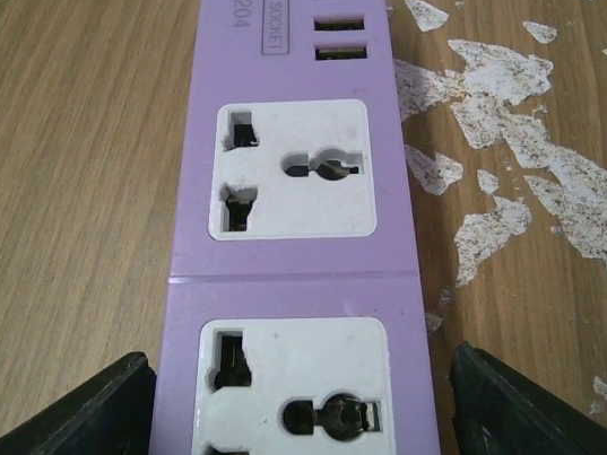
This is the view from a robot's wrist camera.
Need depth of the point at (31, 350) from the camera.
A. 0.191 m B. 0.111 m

B. 0.111 m

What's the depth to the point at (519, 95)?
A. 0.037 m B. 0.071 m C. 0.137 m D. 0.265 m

C. 0.137 m

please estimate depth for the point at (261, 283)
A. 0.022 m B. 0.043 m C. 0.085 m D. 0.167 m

C. 0.085 m

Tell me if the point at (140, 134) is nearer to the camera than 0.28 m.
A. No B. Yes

B. Yes

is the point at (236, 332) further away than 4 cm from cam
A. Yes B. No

A. Yes

